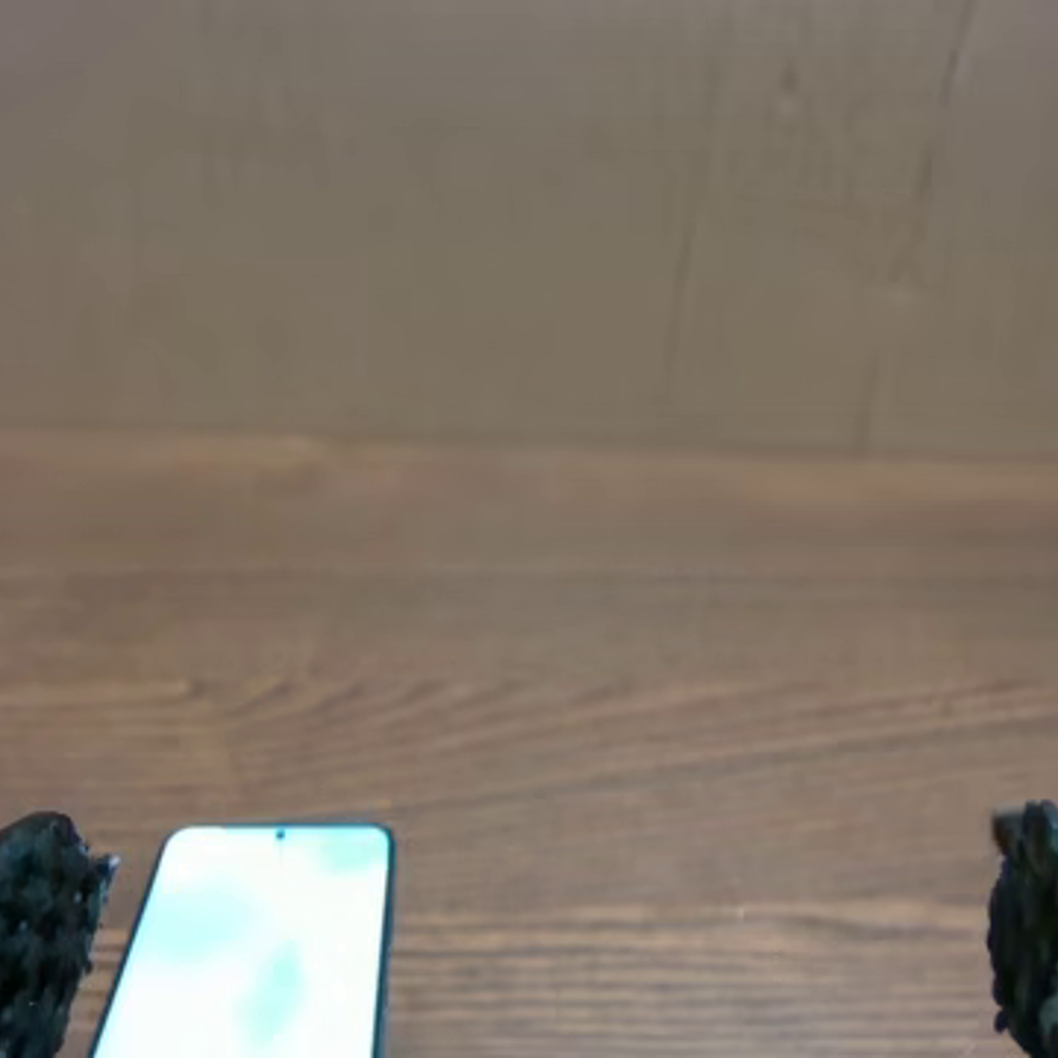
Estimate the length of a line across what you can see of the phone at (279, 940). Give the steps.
Actual size ~ 7.5 cm
Edges: (133, 940), (389, 940)
Size in pixels = 389 - 133 = 256 px
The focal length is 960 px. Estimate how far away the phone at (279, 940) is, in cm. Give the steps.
Distance = focal length * actual size / size in pixels = 960 * 7.5 / 256 = 28.1 cm
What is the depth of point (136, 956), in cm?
27.7
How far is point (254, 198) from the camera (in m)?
0.551
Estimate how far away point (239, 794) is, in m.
0.341
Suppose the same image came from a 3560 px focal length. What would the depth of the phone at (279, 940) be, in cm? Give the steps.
Distance = focal length * actual size / size in pixels = 3560 * 7.5 / 256 = 104.3 cm
